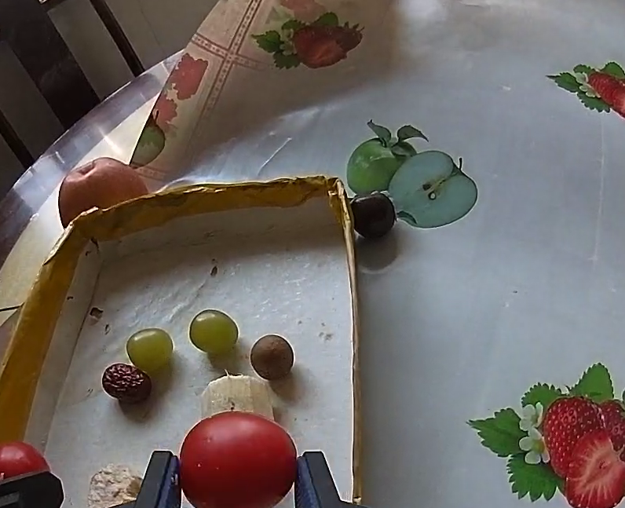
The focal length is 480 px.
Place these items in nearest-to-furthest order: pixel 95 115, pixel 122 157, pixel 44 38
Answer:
pixel 122 157 → pixel 95 115 → pixel 44 38

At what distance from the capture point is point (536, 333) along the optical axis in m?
0.234

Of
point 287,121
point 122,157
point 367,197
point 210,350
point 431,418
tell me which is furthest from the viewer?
point 122,157

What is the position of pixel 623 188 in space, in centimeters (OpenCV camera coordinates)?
(20.4, -5.1, 26.7)

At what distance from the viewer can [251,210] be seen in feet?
1.005

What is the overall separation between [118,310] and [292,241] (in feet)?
0.399

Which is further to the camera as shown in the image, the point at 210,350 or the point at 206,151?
the point at 206,151

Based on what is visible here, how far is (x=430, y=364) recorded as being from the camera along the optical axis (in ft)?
0.770

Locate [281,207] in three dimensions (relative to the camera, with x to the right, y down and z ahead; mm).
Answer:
(-19, -29, 303)

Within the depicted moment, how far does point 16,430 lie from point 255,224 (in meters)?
0.194

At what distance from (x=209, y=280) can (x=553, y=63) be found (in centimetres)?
31.4

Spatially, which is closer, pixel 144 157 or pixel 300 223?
pixel 300 223

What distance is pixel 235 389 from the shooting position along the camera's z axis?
0.679 ft

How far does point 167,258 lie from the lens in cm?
31.8

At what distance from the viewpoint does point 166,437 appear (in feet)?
0.753

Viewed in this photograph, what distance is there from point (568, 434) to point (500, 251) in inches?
4.42

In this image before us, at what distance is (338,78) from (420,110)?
0.261 ft

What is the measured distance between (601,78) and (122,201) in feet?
1.241

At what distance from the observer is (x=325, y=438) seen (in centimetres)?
21.4

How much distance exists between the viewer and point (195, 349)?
0.872 ft

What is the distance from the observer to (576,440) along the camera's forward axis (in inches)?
7.55

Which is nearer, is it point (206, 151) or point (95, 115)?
point (206, 151)

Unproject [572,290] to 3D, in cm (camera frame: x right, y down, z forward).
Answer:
(14.6, 1.4, 24.4)
